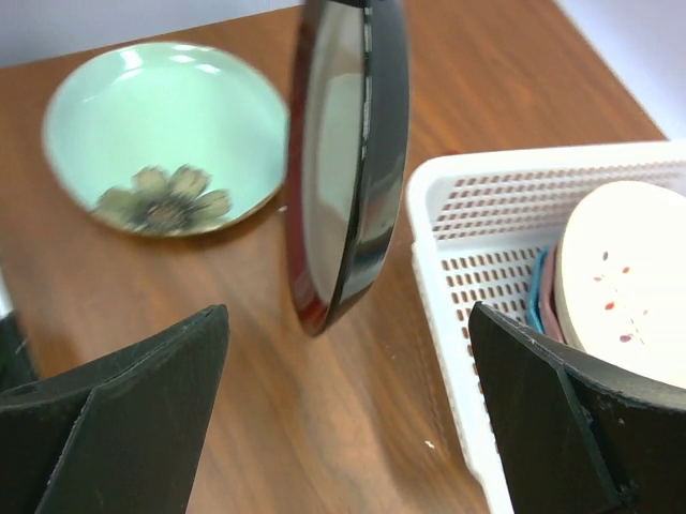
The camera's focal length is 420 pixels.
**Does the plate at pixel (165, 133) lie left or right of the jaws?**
Confirmed: left.

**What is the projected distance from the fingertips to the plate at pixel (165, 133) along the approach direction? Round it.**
I'd say 24 cm.

